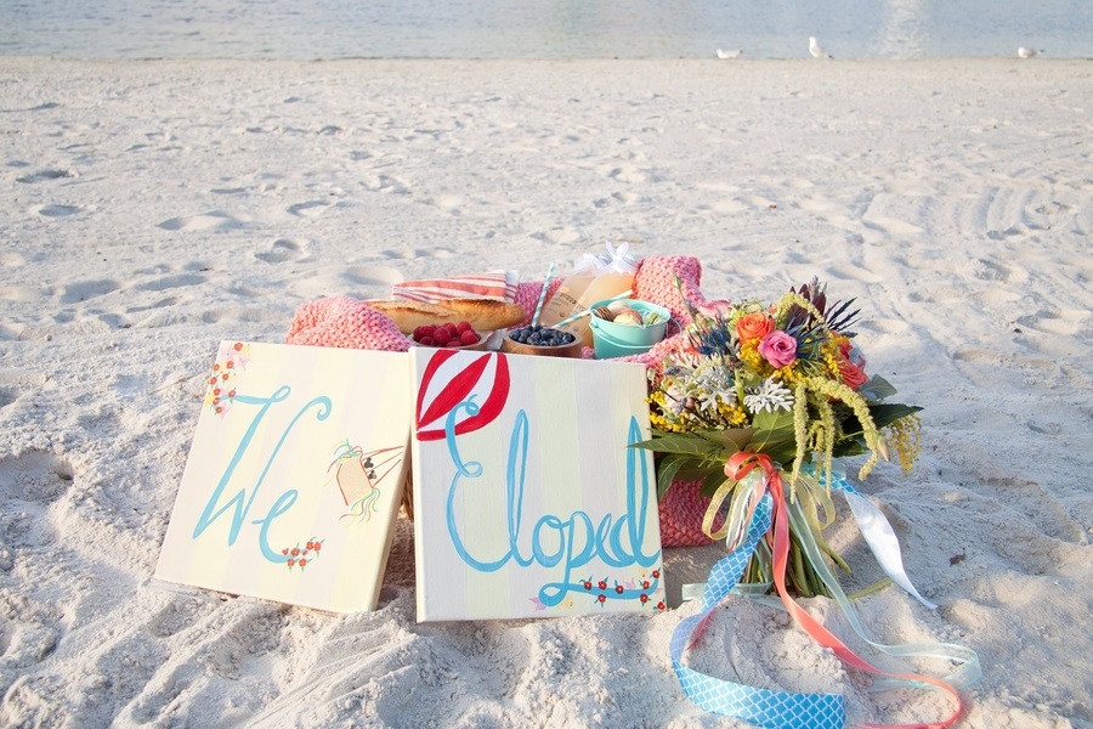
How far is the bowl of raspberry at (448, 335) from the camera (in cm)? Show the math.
Edge pixels: (410, 337), (485, 337)
Real span ≈ 23.0 cm
Span in the image = 485 - 410 = 75 px
Focal length ≈ 930 px
Distance = focal length * real span / span in the image = 930 * 23.0 / 75 = 285.2 cm
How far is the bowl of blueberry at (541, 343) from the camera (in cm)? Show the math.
Edge pixels: (503, 339), (583, 345)
Real span ≈ 24.5 cm
Span in the image = sqrt((583 - 503)^2 + (345 - 339)^2) = 80 px
Distance = focal length * real span / span in the image = 930 * 24.5 / 80 = 284.8 cm
